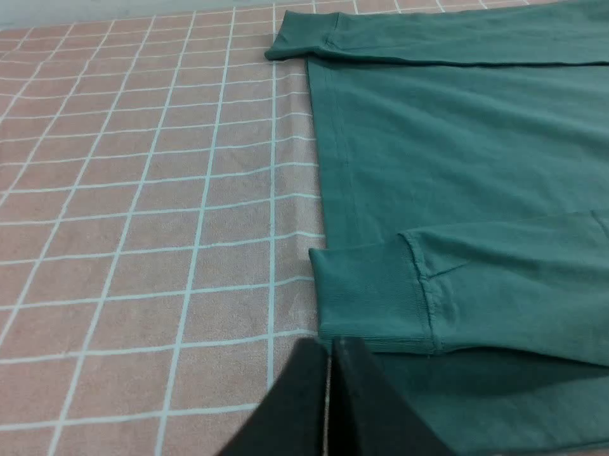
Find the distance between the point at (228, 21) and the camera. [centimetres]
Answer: 67.3 cm.
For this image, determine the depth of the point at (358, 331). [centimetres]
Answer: 28.6 cm.
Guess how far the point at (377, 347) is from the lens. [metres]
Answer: 0.279 m.
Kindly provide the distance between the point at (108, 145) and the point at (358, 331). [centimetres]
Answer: 27.8 cm.
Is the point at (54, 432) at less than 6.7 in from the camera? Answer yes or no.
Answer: No.
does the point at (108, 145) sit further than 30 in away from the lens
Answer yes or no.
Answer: No.
